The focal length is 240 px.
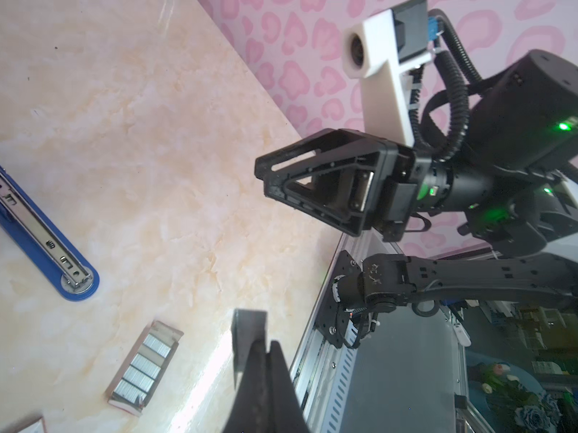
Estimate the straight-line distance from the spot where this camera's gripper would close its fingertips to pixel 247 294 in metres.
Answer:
0.31

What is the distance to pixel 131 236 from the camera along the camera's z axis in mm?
300

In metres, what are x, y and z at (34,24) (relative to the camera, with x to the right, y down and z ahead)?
(-0.359, -0.254, 0.303)

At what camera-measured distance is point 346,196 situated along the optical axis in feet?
0.62

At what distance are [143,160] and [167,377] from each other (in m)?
0.28

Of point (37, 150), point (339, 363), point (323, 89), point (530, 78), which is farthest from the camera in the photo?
point (323, 89)

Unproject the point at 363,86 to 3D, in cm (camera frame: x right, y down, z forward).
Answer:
(5.7, -9.5, 19.5)

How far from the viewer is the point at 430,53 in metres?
0.17

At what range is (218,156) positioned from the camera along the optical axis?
445 millimetres

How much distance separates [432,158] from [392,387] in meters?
0.53

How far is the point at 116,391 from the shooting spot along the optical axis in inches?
9.46

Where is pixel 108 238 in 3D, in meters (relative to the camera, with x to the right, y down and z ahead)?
(-0.226, 0.026, 0.281)

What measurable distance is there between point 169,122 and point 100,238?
21.7cm

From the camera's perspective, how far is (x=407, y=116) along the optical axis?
7.07 inches

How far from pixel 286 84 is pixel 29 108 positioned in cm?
54.5

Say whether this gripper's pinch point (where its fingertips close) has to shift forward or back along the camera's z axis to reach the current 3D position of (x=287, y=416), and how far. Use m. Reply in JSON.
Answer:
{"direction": "back", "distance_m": 0.033}

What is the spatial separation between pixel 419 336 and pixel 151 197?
726 millimetres

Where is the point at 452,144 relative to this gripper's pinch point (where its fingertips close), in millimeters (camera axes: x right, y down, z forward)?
(120, -96, 82)

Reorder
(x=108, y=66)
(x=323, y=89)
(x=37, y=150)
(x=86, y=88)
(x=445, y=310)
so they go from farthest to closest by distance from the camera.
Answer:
(x=445, y=310) → (x=323, y=89) → (x=108, y=66) → (x=86, y=88) → (x=37, y=150)

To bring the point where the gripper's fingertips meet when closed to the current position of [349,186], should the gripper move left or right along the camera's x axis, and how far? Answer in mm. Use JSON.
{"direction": "right", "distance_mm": 54}

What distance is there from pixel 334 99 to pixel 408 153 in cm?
52.9

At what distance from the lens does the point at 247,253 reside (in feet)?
1.36

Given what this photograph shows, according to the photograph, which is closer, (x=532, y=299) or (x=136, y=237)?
(x=136, y=237)

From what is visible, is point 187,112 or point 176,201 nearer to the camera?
point 176,201

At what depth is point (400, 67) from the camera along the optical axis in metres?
0.17

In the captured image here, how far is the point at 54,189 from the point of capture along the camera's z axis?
0.854ft

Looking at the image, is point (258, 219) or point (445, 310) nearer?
point (258, 219)
